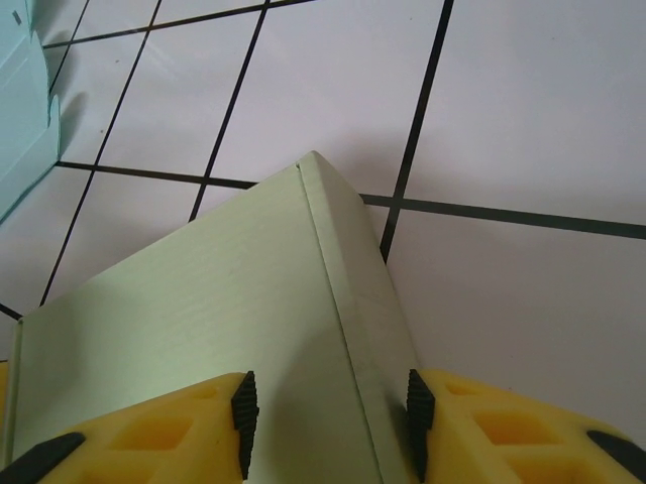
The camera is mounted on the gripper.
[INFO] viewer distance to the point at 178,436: 2.8 inches.
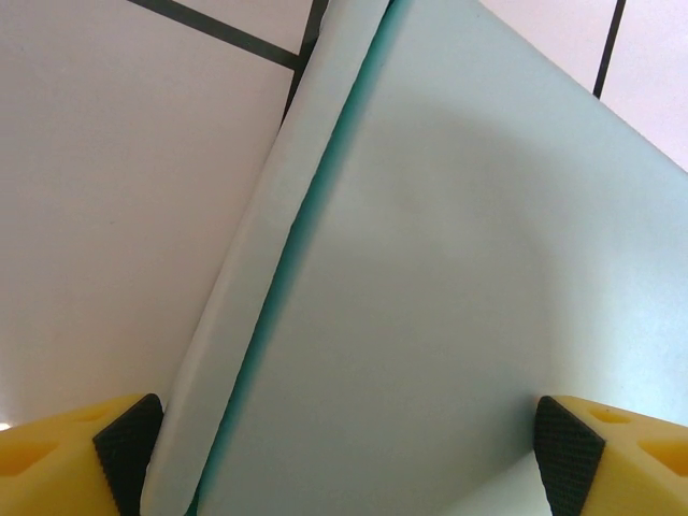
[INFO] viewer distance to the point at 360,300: 3.3 inches.
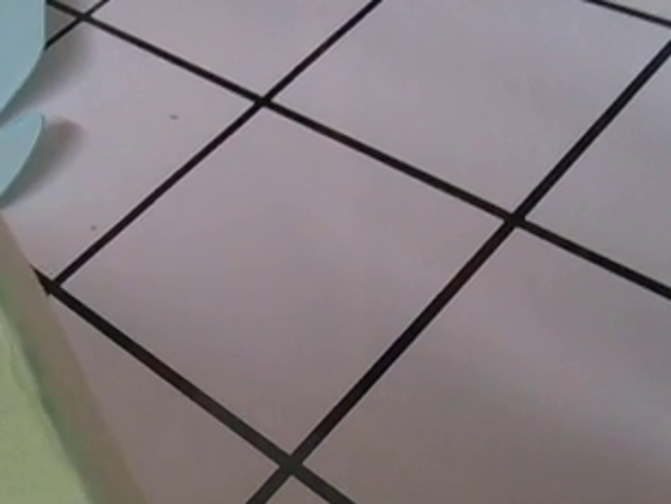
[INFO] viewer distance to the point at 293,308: 9.7 inches.
